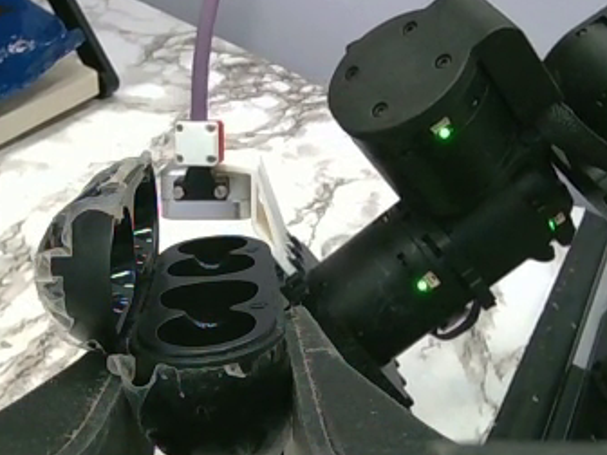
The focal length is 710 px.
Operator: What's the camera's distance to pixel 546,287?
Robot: approximately 61.2 cm
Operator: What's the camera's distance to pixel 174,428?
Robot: approximately 8.3 cm
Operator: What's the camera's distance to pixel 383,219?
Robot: approximately 32.3 cm
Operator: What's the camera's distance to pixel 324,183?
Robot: approximately 65.3 cm
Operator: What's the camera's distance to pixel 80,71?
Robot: approximately 63.1 cm
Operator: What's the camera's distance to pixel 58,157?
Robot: approximately 58.2 cm
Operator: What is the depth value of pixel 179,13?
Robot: approximately 91.9 cm
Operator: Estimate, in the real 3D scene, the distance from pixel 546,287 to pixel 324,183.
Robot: approximately 21.2 cm
